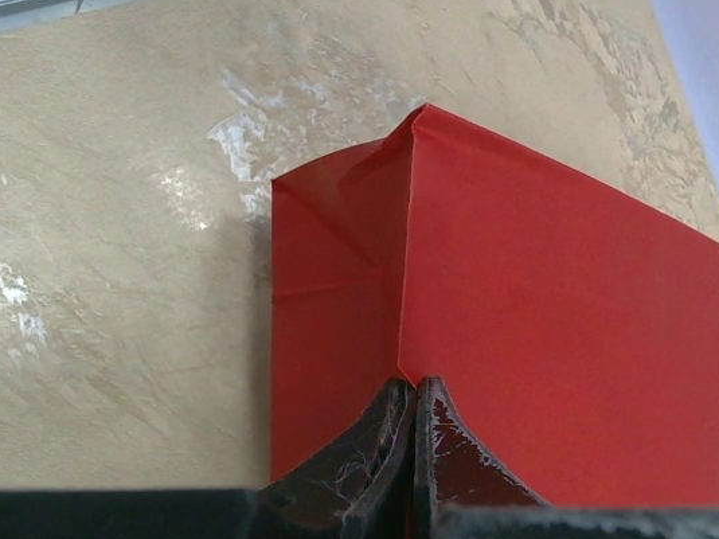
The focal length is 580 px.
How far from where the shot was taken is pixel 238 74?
0.239 metres

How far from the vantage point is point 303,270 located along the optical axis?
0.196 m

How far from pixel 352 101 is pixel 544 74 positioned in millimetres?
130

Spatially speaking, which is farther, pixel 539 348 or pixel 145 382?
pixel 145 382

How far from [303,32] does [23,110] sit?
0.109 m

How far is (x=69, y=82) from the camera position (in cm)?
21.1

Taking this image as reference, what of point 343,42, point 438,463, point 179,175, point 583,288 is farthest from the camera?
point 343,42

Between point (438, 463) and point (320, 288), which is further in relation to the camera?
point (320, 288)

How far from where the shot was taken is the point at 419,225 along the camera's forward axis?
17.1 centimetres

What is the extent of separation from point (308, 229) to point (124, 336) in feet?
0.242

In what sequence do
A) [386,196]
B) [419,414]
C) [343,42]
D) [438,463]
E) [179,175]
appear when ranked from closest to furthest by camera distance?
[438,463], [419,414], [386,196], [179,175], [343,42]

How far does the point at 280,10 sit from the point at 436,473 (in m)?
0.221

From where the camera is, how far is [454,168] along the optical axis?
181 mm

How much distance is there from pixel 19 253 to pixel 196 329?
0.059 meters

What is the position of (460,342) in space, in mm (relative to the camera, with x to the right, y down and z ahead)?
(30, 22, 171)

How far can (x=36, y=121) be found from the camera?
0.674 feet

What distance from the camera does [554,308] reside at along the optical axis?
0.190m

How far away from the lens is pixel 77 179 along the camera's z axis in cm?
20.9

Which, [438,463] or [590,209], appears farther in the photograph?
[590,209]

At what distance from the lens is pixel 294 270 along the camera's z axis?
19.9 centimetres

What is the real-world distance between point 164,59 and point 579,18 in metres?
0.248

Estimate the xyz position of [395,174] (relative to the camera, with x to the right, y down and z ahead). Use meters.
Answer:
(0.011, -0.028, 0.171)

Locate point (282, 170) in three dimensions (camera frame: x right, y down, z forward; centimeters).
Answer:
(-3.0, -4.0, 24.3)
